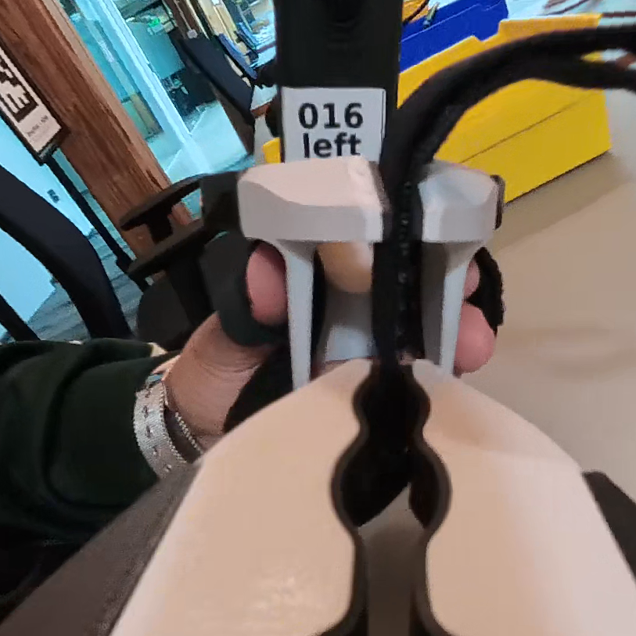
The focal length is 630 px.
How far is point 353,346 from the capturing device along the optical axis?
19.2 centimetres

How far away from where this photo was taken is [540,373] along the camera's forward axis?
32.1cm

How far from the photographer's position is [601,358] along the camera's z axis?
30.8 cm

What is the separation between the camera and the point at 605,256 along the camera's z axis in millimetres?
391

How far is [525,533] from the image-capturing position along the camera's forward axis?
0.260ft

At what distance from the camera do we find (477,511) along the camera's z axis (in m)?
0.084
